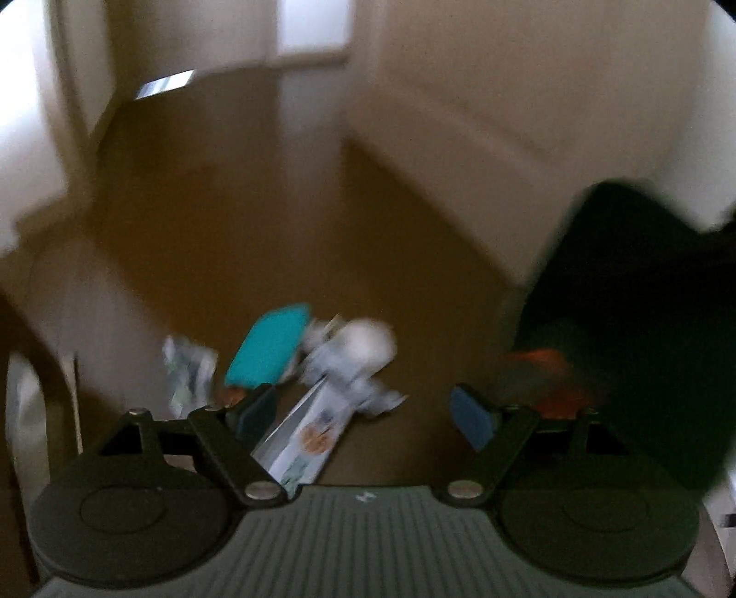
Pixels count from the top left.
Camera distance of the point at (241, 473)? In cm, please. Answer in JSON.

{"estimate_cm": 6.7}

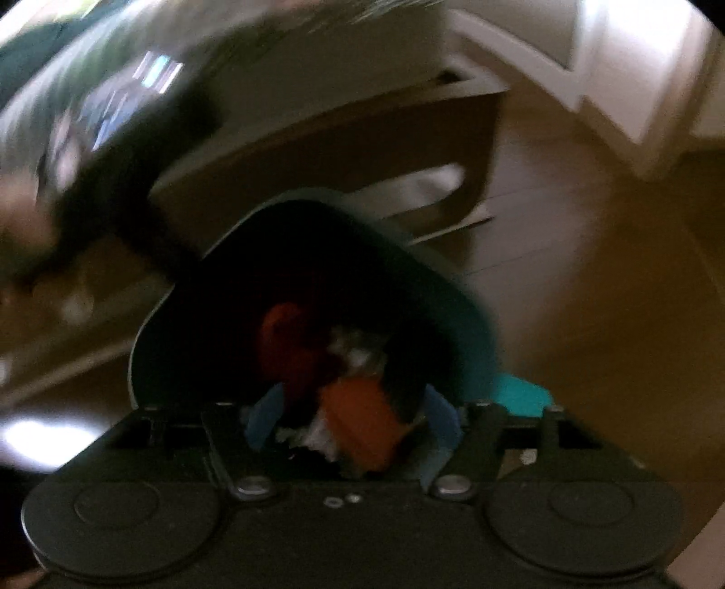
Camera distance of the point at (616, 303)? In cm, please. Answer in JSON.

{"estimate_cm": 49.7}

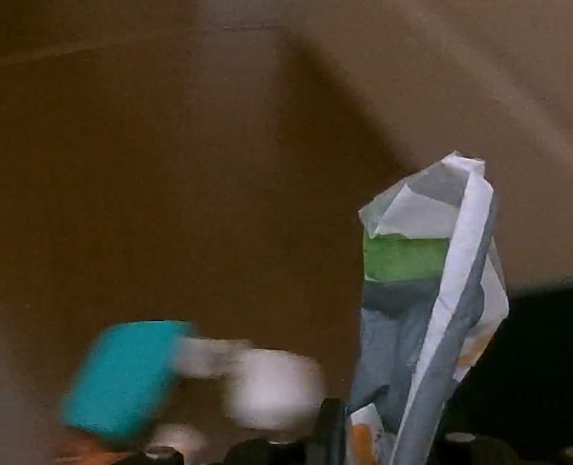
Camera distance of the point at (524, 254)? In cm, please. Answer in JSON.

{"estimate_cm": 62.9}

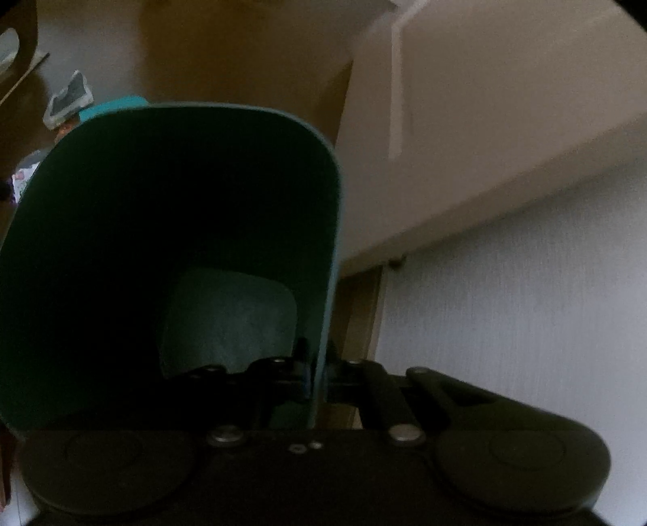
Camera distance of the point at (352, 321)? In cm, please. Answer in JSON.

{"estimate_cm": 55.5}

